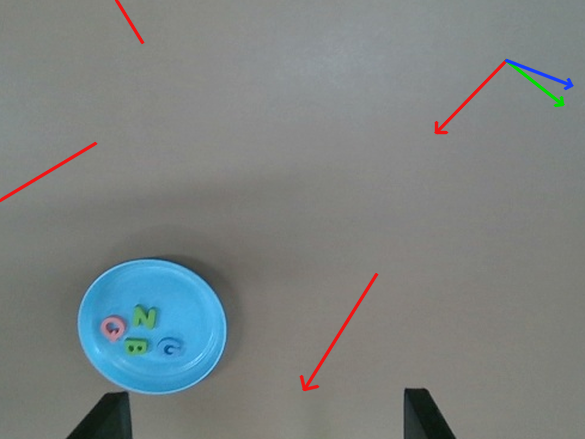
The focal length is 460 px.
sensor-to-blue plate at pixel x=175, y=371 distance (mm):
656
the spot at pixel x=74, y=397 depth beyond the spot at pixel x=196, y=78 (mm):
93
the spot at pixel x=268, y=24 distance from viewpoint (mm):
565
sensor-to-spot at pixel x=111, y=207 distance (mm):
610
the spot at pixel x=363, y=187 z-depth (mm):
611
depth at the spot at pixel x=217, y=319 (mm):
633
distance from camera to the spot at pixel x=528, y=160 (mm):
608
